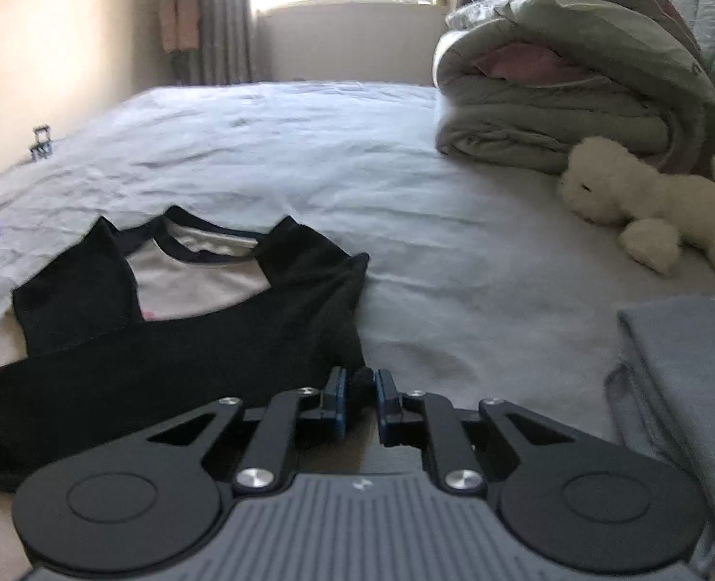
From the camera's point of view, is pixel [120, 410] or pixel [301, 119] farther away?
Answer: Pixel [301, 119].
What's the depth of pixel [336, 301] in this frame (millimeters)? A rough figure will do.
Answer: About 245 millimetres.
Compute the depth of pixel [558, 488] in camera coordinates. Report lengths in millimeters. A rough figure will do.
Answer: About 48 millimetres.
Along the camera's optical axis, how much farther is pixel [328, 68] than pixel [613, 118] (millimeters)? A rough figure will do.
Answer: About 1644 millimetres.
